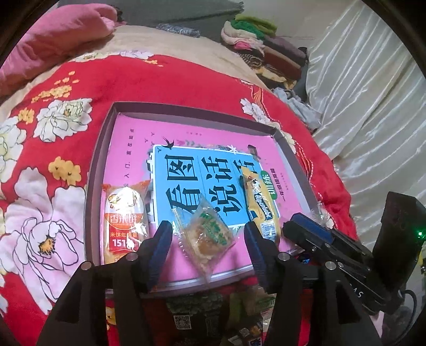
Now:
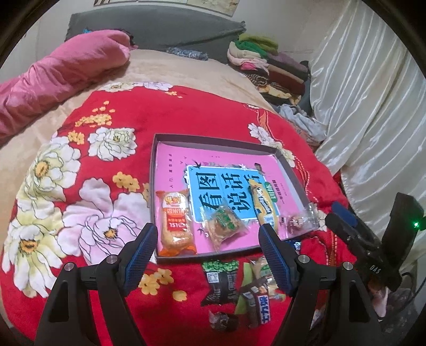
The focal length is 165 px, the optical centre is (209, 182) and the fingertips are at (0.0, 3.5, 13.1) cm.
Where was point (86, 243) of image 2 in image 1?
[19, 259]
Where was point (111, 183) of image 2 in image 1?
[47, 173]
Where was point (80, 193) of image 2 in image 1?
[15, 189]
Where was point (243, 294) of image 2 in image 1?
[227, 339]
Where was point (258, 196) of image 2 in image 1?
[254, 192]
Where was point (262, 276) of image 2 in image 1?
[256, 313]
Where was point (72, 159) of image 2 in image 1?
[17, 143]
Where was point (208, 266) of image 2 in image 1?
[174, 305]
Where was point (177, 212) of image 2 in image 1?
[125, 221]
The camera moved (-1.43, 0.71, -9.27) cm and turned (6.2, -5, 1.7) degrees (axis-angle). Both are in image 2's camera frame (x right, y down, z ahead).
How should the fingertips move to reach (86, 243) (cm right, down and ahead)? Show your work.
Match in image 1: (19, 259)
Lens distortion: too large to triangulate
Estimated depth ~ 15.4 cm
Right of the camera ~ -15.5 cm
Down from the camera ~ 7.7 cm
Offset = (right, down, depth) - fingertips = (-15.5, 7.7, 15.4) - (0.0, 3.5, 13.1) = (-15.5, 4.2, 2.3) cm
Between the fingers? no
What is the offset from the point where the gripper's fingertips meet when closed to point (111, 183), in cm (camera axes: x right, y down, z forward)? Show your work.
Match in image 1: (47, 173)
Lens distortion: too large to triangulate
Estimated depth ~ 21.7 cm
Right of the camera ~ -14.9 cm
Down from the camera ~ 0.2 cm
Offset = (right, down, depth) - fingertips = (-14.9, 0.2, 21.7) - (0.0, 3.5, 13.1) = (-14.9, -3.3, 8.6) cm
Between the fingers? no
